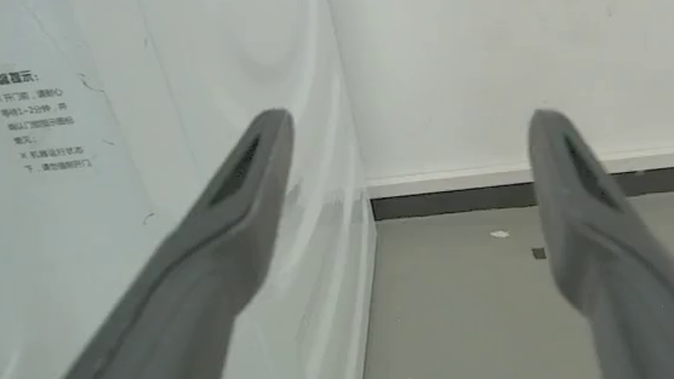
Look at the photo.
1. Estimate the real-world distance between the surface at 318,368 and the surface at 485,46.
44.4 centimetres
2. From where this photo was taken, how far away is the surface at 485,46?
74.1 centimetres
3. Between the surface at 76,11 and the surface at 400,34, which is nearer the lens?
the surface at 76,11
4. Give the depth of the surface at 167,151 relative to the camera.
29.5 centimetres
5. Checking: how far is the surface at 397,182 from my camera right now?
87.3 centimetres
